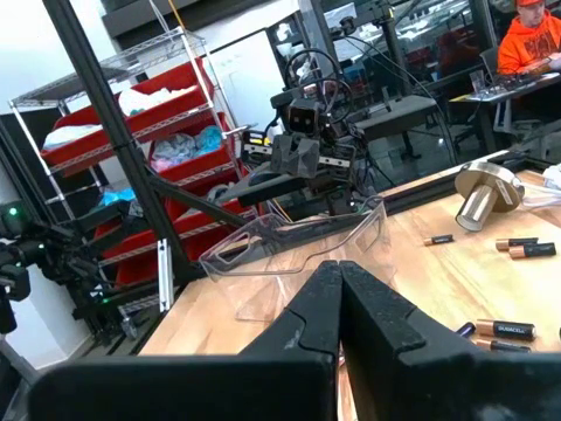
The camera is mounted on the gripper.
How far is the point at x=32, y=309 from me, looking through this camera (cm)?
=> 250.1
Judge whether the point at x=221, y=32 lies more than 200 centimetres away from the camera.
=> Yes
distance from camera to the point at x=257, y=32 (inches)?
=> 104.5
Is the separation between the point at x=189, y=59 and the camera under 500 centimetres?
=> Yes
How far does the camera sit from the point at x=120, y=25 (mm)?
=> 2671
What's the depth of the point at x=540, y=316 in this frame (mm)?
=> 341
